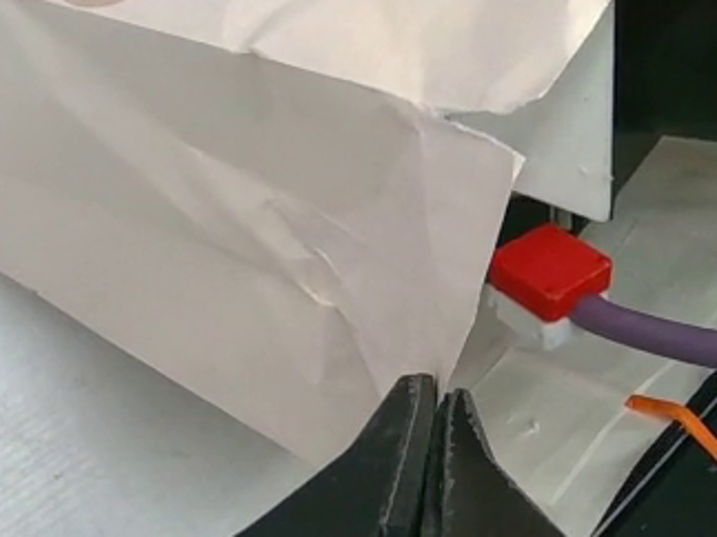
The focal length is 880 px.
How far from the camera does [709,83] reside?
0.681 feet

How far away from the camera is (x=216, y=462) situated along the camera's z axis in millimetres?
349

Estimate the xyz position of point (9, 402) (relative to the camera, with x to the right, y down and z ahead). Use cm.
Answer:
(-12.6, 4.9, 33.3)

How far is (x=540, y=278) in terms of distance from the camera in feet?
0.521

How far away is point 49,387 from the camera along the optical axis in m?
0.340

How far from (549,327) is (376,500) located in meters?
0.075

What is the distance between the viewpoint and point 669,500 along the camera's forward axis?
16.11 inches

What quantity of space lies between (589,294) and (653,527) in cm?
28.7

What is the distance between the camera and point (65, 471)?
33.1 centimetres

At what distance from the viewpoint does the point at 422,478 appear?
0.100 m

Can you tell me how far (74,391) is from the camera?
1.122 ft

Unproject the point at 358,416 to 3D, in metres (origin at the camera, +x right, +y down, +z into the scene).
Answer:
(0.000, 0.030, 0.180)

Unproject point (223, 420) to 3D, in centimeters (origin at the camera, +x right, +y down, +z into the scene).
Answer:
(-5.3, 6.1, 35.6)

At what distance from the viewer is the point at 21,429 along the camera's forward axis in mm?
331
